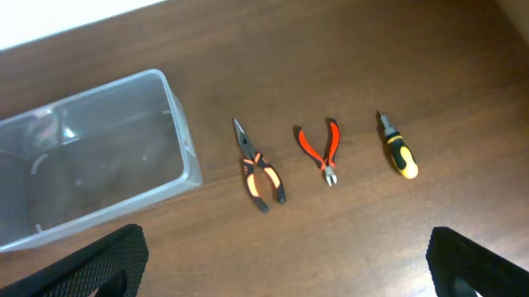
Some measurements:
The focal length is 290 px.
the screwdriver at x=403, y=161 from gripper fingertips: 0.408 meters
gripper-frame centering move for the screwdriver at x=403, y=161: 0.182 meters right, 0.158 meters down
